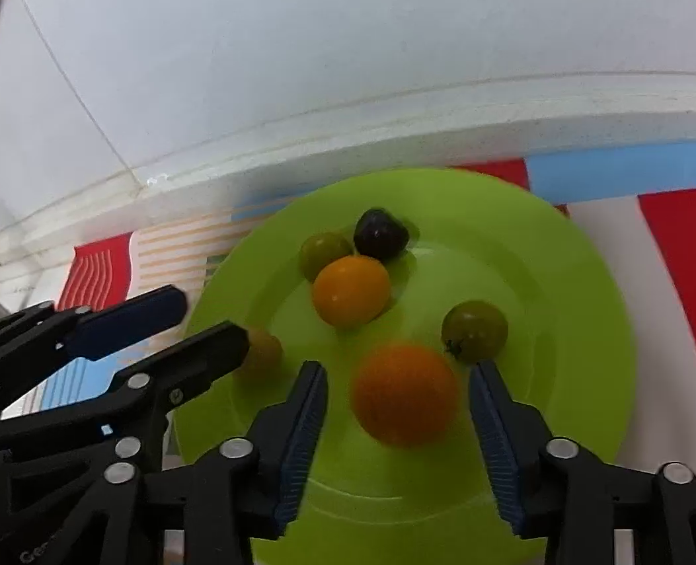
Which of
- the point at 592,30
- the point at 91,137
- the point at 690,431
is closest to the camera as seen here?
the point at 690,431

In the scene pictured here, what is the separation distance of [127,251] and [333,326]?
203 mm

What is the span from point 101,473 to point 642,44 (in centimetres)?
29.5

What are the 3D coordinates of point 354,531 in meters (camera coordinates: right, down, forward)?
(0.000, 0.100, 0.141)

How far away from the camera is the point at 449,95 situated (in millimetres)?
208

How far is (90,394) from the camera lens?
24.0 centimetres

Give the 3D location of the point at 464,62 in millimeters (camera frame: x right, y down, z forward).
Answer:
(61, -120, 191)

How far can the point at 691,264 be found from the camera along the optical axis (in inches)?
6.27

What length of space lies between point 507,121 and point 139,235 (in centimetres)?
27.7

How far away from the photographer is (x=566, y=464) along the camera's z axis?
0.215 ft

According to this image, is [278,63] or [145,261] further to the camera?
[145,261]

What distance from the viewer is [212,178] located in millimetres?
258

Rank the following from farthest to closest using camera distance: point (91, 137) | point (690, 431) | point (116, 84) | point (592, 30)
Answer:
point (91, 137), point (116, 84), point (592, 30), point (690, 431)

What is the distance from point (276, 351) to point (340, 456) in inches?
2.32

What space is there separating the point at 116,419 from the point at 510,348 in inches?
6.08

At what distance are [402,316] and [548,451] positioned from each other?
0.130 meters

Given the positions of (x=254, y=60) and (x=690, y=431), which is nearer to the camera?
(x=690, y=431)

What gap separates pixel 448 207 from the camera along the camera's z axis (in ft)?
0.697

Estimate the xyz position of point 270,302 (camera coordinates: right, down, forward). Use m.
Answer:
(-0.043, 0.011, 0.222)

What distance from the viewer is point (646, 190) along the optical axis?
18.9cm

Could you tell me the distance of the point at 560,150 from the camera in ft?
0.684

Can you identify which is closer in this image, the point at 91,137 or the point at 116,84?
the point at 116,84

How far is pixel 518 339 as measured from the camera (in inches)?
6.67
